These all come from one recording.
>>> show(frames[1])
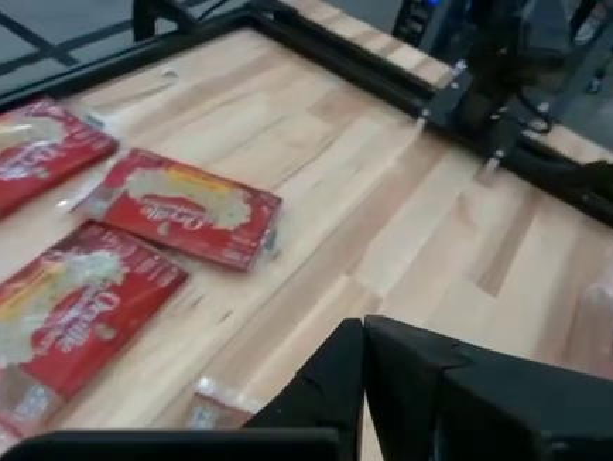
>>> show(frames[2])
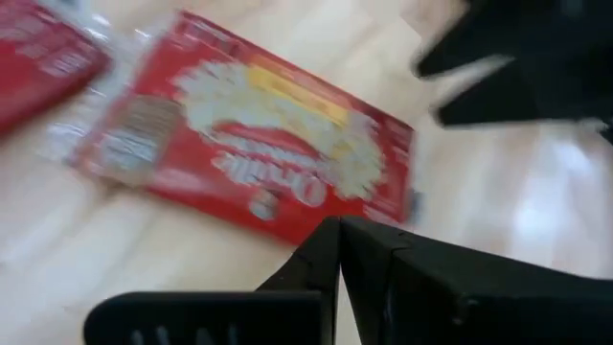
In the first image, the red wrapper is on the left.
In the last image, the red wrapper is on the left.
